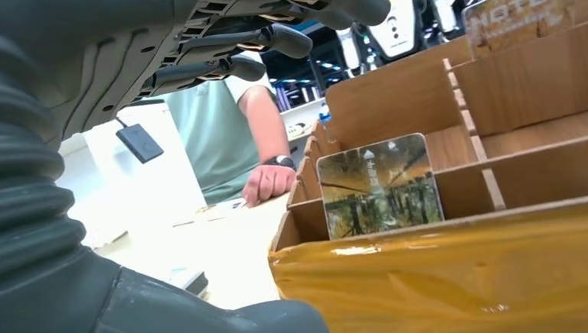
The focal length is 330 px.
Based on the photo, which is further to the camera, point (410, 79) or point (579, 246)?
point (410, 79)

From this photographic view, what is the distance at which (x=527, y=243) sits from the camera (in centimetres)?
11.0

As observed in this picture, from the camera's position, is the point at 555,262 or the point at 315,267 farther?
the point at 315,267

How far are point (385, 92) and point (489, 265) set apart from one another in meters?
0.171

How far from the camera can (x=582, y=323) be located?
11.2cm

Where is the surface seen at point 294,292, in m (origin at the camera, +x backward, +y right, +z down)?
(-0.152, 0.000, 0.059)

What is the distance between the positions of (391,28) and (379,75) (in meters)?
2.022

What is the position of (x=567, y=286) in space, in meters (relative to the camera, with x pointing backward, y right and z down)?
(-0.110, 0.093, 0.041)

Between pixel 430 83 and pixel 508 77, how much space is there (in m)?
0.053

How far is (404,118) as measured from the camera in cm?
26.0

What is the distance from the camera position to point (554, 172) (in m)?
0.129

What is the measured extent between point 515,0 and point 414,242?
16.2cm

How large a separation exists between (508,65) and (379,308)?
0.560 feet

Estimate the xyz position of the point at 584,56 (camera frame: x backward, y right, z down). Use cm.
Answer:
(-18.9, 17.0, -6.5)

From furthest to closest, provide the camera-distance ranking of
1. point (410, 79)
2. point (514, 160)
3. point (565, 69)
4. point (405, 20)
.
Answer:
point (405, 20) → point (410, 79) → point (565, 69) → point (514, 160)

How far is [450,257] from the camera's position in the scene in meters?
0.121

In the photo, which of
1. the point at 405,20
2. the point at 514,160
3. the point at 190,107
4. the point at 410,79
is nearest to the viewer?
the point at 514,160

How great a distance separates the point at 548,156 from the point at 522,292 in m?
0.054

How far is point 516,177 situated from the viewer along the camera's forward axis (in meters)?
0.134

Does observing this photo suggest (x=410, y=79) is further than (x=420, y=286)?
Yes

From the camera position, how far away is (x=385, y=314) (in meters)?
0.139

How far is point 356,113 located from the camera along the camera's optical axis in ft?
0.890

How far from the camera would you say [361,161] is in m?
0.160
